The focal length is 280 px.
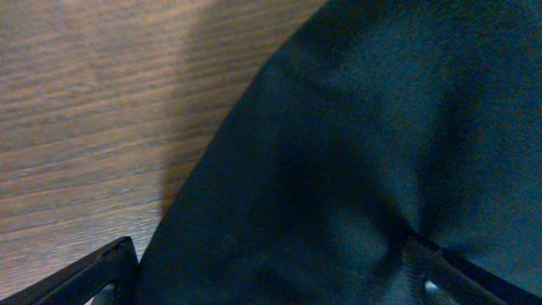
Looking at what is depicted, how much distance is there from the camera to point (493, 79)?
0.346 feet

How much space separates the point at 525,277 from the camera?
0.11m

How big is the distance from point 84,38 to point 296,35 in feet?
0.27

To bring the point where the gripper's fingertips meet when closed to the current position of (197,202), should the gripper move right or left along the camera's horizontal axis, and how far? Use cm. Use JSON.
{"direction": "left", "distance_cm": 2.8}

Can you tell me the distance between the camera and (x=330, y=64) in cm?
10.5

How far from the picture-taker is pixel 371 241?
10.8cm

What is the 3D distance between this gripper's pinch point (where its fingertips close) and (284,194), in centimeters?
2.3

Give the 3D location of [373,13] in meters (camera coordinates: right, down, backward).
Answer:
(0.038, -0.052, -0.102)

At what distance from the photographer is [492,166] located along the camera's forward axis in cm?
10.7

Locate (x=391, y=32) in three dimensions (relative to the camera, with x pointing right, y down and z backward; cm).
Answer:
(4.5, -4.6, -10.3)

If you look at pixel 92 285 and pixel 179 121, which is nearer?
pixel 92 285

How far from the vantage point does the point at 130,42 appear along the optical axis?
0.346 ft

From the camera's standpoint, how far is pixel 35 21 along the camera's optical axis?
0.10m

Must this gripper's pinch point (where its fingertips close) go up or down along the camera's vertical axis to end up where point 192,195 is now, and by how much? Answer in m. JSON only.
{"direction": "up", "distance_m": 0.017}

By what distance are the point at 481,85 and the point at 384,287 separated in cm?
8.8

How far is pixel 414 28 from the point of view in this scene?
0.10 metres

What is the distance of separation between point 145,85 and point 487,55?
0.437ft

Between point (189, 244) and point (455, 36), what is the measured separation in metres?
0.13

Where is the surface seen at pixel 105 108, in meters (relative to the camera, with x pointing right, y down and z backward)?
(-0.066, -0.017, -0.108)

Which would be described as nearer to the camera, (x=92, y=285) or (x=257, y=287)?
(x=92, y=285)

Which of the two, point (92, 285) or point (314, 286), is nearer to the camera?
point (92, 285)

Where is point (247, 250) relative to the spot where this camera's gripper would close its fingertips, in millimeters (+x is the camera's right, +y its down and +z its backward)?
(-9, 5, -14)

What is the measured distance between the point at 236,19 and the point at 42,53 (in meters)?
0.08

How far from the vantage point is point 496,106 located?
10.6 cm
